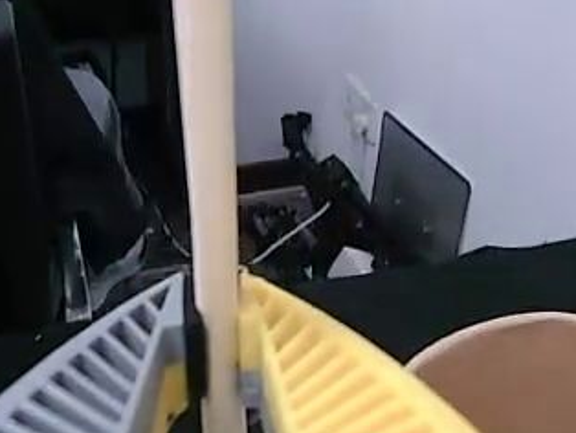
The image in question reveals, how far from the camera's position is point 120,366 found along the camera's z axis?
0.10 m

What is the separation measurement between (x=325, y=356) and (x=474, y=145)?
105.8 centimetres

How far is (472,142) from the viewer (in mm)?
1132

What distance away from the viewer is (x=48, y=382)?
0.10m

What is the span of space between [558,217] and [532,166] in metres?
0.07

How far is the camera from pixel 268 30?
64.74 inches

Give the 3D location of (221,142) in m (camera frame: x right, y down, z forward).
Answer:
(-0.009, -0.010, 0.113)

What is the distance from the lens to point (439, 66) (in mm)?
1155

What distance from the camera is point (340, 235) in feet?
5.03

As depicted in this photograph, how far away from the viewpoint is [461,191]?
1.21 metres

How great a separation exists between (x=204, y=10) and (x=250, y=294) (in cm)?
4.2

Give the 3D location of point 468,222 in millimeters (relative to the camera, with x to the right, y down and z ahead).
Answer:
(256, 9, 1181)

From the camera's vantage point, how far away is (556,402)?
0.22 metres

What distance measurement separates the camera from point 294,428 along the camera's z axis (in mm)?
97

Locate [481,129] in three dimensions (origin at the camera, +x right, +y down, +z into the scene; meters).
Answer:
(0.258, -0.116, 1.103)

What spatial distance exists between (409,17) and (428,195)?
279 mm

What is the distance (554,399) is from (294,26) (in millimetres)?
1386
